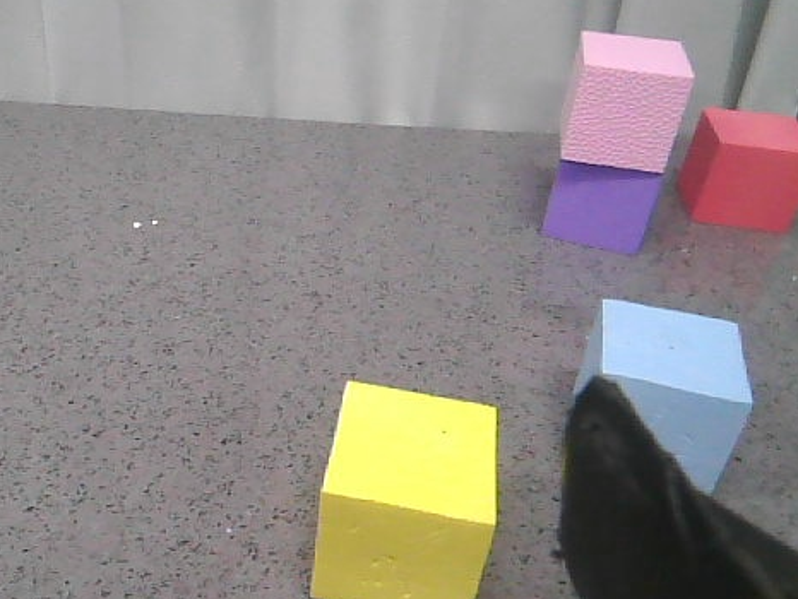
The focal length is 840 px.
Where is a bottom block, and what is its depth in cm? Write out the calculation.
Location: (601, 206)
Opposite edges: (593, 245), (610, 168)
Size in pixels = sqrt((610 - 593)**2 + (245 - 168)**2) = 79 px
Actual size ~ 5.3 cm
Distance from the camera = focal length * actual size / size in pixels = 840 * 5.3 / 79 = 56.4 cm
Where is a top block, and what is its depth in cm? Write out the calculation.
Location: (632, 83)
Opposite edges: (618, 167), (636, 37)
Size in pixels = sqrt((636 - 618)**2 + (167 - 37)**2) = 131 px
Actual size ~ 8.1 cm
Distance from the camera = focal length * actual size / size in pixels = 840 * 8.1 / 131 = 51.9 cm
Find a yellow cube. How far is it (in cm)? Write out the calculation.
Location: (408, 507)
Opposite edges: (324, 485), (495, 522)
Size in pixels = sqrt((495 - 324)**2 + (522 - 485)**2) = 175 px
Actual size ~ 5.9 cm
Distance from the camera = focal length * actual size / size in pixels = 840 * 5.9 / 175 = 28.3 cm
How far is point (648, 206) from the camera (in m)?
0.52
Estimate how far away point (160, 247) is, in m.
0.53
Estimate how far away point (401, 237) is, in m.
0.55
